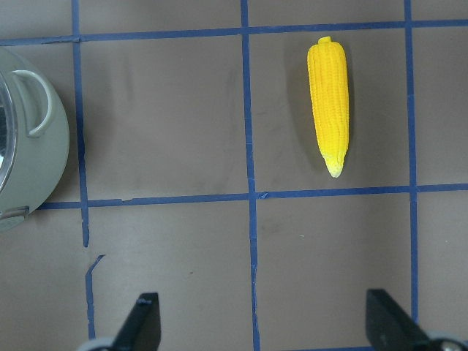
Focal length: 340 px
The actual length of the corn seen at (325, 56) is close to 18.8 centimeters.
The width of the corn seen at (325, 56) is 4.6 centimeters.
